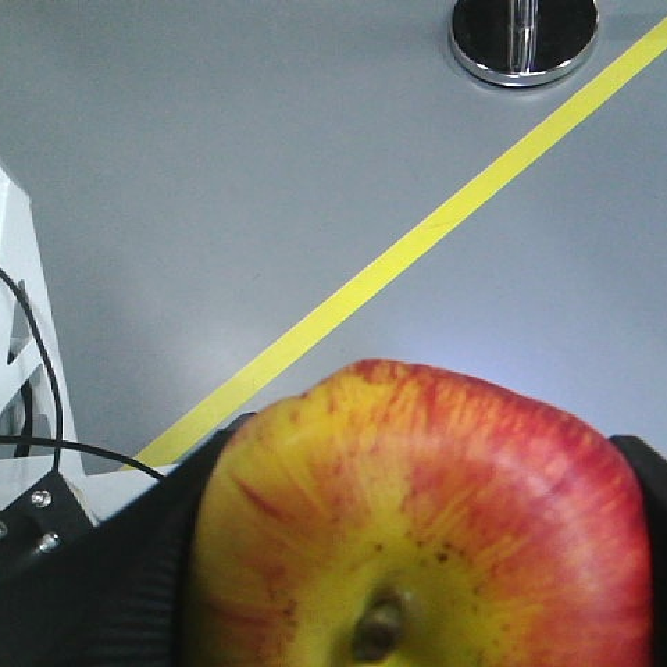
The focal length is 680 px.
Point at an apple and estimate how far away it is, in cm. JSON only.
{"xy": [402, 514], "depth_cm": 8.8}
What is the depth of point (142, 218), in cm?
138.7
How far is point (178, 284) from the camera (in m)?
1.31
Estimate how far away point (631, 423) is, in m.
1.12
